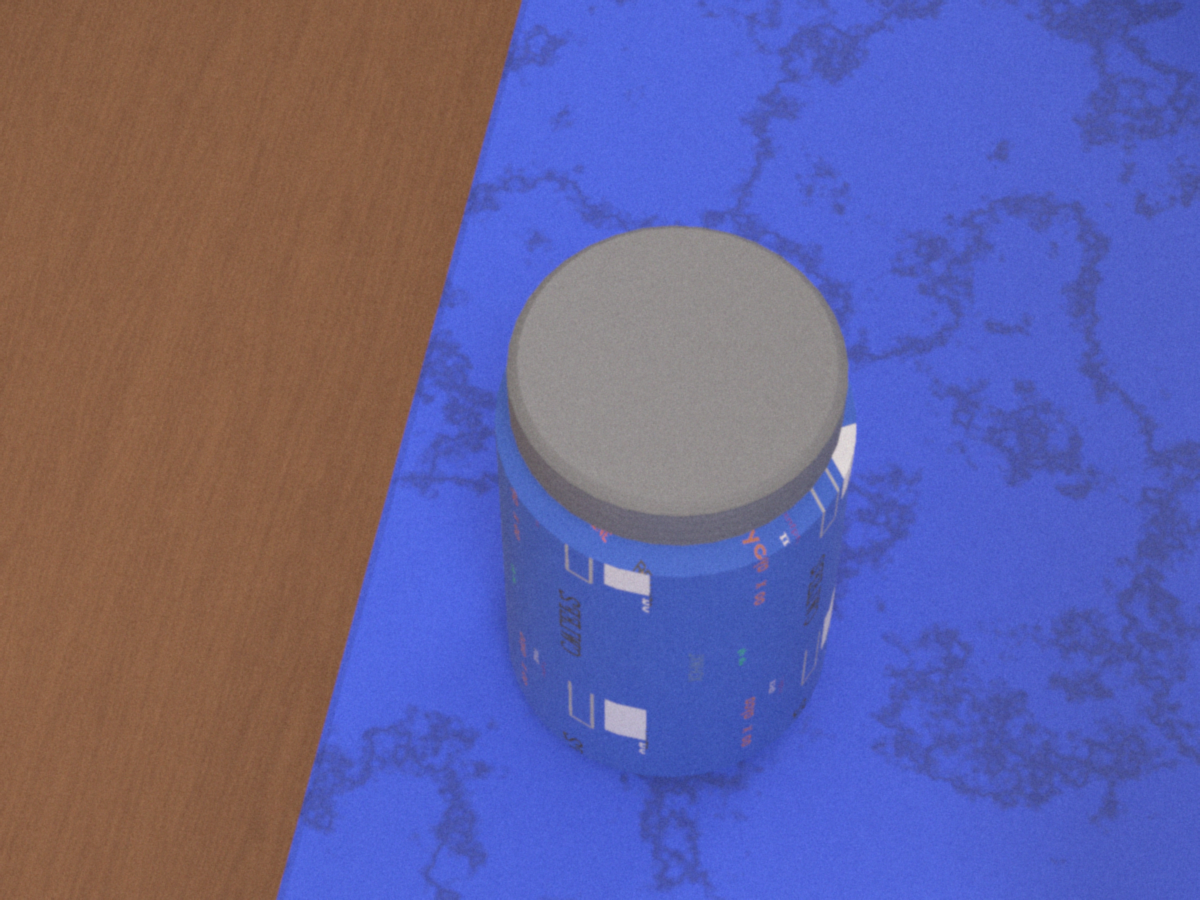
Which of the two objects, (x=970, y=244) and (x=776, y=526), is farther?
(x=970, y=244)

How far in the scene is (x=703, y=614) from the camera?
1.847ft

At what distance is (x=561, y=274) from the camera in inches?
21.99

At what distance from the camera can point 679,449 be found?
54.0 cm

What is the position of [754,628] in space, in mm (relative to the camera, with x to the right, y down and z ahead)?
(29, 34, 575)

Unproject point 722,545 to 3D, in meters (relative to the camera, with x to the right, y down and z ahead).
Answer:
(0.022, 0.017, 0.548)

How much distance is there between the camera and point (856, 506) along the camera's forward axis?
0.665 metres

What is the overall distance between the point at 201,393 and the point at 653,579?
1.263 m

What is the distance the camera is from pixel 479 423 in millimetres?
676

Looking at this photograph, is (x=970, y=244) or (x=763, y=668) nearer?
(x=763, y=668)

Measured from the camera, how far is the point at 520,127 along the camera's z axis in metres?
0.717

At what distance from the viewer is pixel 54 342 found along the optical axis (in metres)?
1.807

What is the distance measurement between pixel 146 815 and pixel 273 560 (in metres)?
0.170

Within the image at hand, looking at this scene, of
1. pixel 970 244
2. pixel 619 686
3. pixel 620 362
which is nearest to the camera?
pixel 620 362

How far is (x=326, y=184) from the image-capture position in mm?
1865

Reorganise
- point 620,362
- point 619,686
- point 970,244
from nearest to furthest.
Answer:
point 620,362 → point 619,686 → point 970,244

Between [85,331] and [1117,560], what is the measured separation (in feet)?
4.039

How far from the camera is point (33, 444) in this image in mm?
1771

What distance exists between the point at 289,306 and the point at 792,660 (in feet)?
4.085

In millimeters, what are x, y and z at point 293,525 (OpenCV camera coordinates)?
(-177, 44, 1743)

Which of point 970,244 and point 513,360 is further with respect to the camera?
point 970,244

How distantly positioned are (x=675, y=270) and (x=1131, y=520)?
0.154 metres

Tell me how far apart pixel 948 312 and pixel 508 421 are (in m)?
0.162
